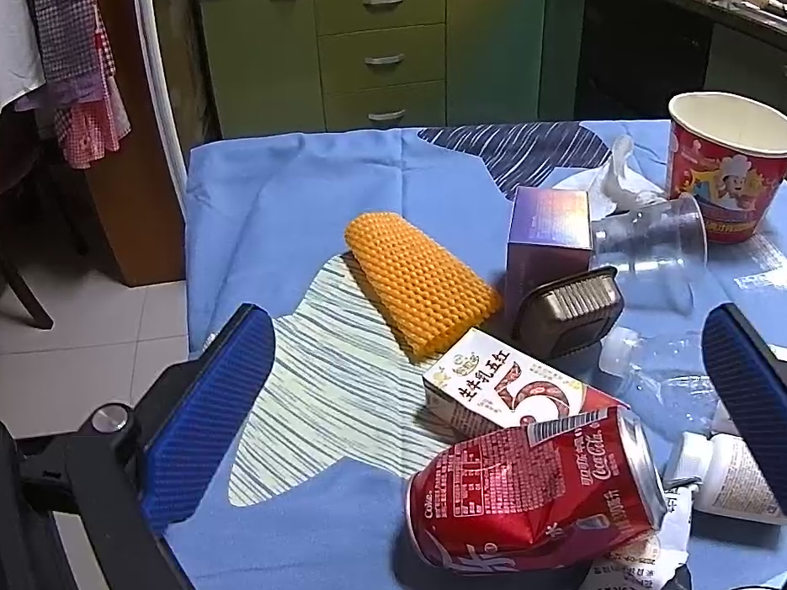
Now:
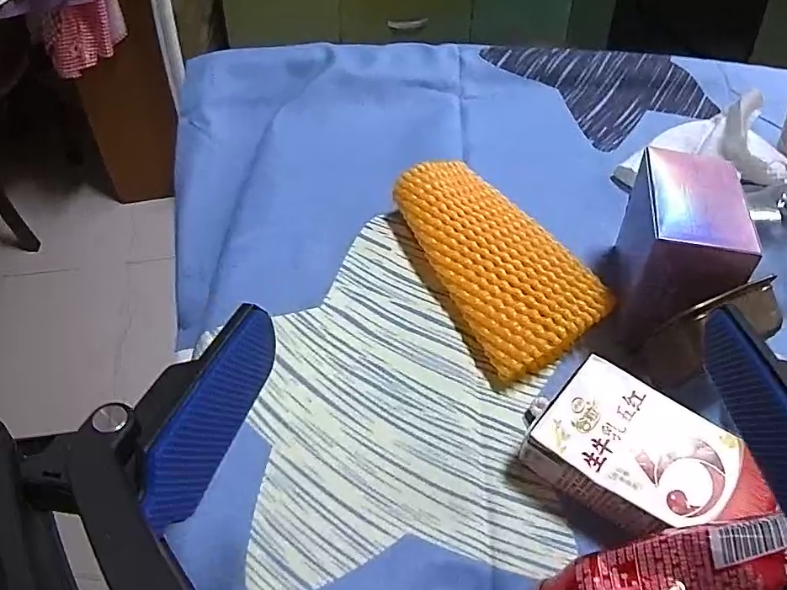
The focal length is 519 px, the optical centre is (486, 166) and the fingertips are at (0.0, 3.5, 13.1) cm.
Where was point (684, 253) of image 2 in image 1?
[530, 253]
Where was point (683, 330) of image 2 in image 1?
[536, 309]
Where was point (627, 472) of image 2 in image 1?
[491, 402]
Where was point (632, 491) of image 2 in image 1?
[493, 413]
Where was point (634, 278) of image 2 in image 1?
[506, 277]
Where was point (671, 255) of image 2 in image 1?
[522, 255]
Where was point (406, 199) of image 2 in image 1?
[353, 239]
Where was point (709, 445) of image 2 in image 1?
[557, 386]
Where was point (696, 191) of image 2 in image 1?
[545, 211]
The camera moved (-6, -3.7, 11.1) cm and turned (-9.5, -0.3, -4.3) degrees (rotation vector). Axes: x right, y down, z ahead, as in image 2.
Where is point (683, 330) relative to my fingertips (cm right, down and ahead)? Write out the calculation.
In image 1: (536, 309)
Lens distortion: too large to triangulate
Depth by eye ≈ 21.0 cm
Right of the camera ≈ 8.7 cm
Down from the camera ≈ 7.3 cm
Offset = (right, down, depth) − fingertips = (8.7, 7.3, 21.0) − (0.0, 3.5, 13.1) = (8.7, 3.8, 7.9) cm
Between the fingers? no
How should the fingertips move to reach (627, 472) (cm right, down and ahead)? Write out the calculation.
In image 1: (491, 402)
Lens distortion: too large to triangulate
Depth by eye ≈ 17.5 cm
Right of the camera ≈ 5.6 cm
Down from the camera ≈ 12.2 cm
Offset = (right, down, depth) − fingertips = (5.6, 12.2, 17.5) − (0.0, 3.5, 13.1) = (5.6, 8.7, 4.4) cm
Between the fingers? no
